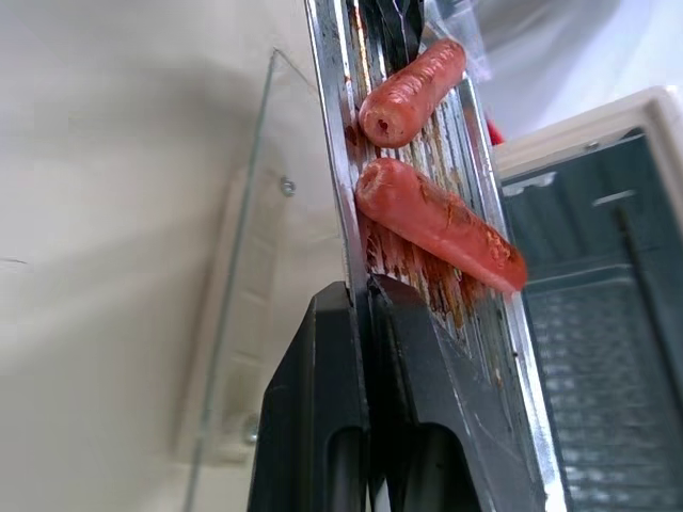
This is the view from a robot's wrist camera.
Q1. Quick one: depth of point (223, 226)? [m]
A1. 0.217 m

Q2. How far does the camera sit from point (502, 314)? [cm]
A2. 17.0 cm

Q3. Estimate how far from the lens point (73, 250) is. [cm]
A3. 15.5 cm

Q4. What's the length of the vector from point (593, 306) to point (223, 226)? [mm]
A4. 327 mm

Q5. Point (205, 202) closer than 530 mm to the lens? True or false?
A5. true

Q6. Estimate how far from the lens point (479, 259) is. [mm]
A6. 128 mm

